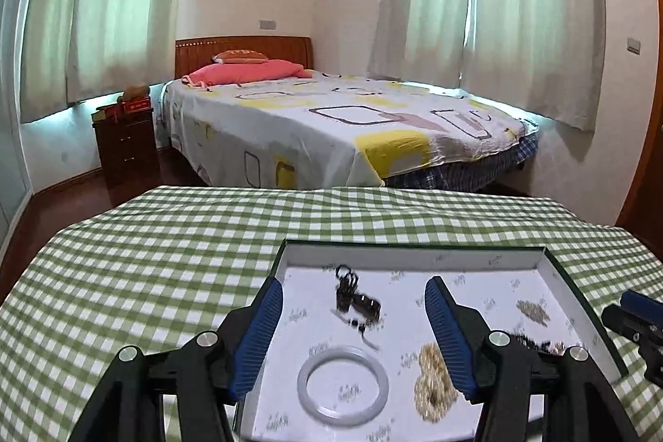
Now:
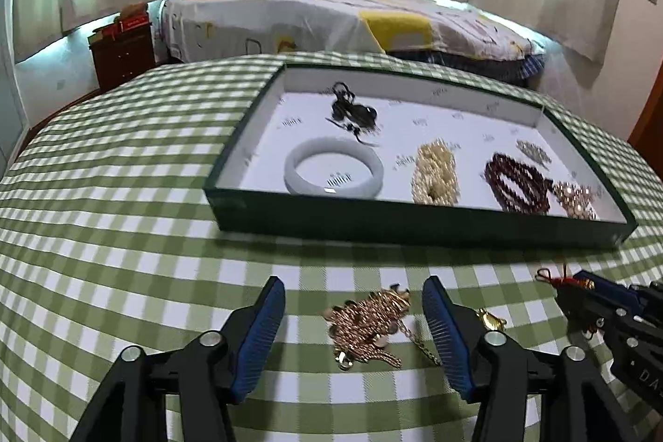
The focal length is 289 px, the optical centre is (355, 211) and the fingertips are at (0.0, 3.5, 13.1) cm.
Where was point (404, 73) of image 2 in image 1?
[406, 246]
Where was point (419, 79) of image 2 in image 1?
[422, 248]
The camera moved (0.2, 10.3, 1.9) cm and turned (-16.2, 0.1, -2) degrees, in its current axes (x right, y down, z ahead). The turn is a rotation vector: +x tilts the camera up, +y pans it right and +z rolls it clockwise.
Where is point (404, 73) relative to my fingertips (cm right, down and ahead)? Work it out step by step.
In image 1: (406, 246)
Lens distortion: too large to triangulate
Estimated depth ~ 29.0 cm
Right of the camera ~ 5.5 cm
Down from the camera ~ -15.3 cm
Offset = (right, down, depth) - fingertips = (5.5, -15.3, 29.0) - (0.0, 3.5, 13.1) = (5.5, -18.8, 15.9) cm
Between the fingers? no
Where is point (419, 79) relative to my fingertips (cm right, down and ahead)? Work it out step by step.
In image 1: (422, 248)
Lens distortion: too large to triangulate
Estimated depth ~ 29.4 cm
Right of the camera ~ 7.2 cm
Down from the camera ~ -14.8 cm
Offset = (right, down, depth) - fingertips = (7.2, -14.8, 29.4) - (0.0, 3.5, 13.1) = (7.2, -18.3, 16.3) cm
Between the fingers? no
